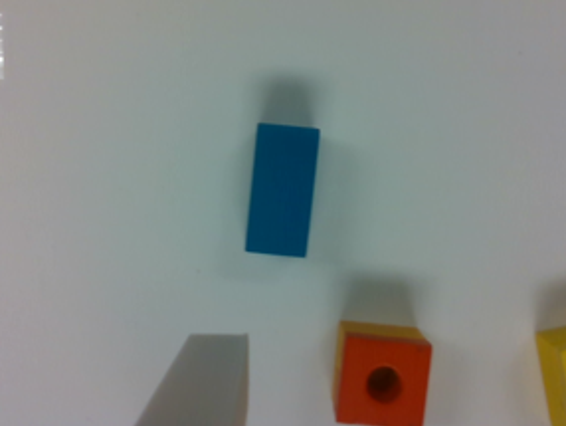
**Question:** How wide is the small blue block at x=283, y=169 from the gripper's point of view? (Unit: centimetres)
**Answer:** I'd say 3 centimetres.

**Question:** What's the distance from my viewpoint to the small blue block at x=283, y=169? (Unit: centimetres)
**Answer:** Depth: 28 centimetres.

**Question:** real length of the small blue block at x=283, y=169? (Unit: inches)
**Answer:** Maybe 2 inches.

